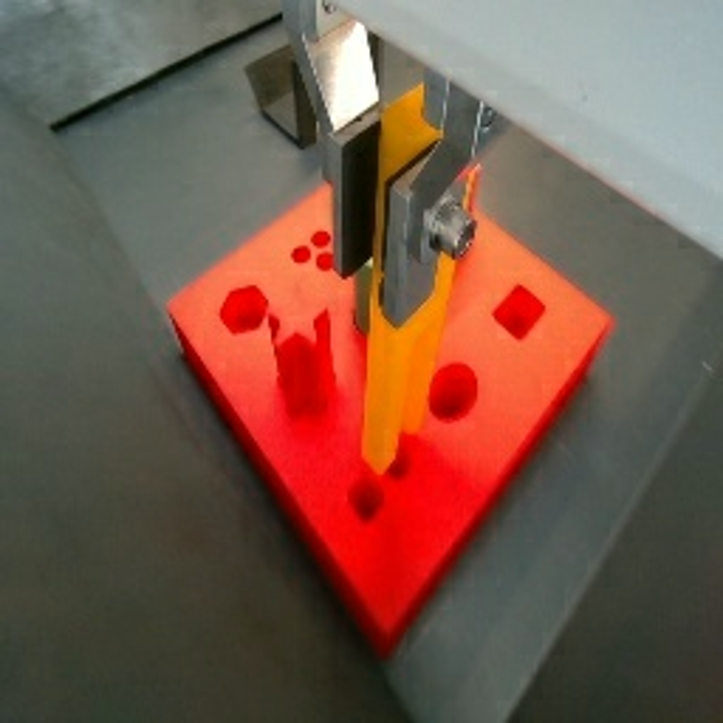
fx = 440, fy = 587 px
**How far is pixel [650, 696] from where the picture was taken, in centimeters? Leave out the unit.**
17.4

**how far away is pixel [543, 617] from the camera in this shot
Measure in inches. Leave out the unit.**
10.5

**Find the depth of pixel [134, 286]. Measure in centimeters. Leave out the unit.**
38.1

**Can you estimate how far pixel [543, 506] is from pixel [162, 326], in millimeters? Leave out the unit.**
309

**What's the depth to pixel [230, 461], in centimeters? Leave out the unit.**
29.5

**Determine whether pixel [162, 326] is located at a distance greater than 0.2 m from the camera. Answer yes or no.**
Yes.

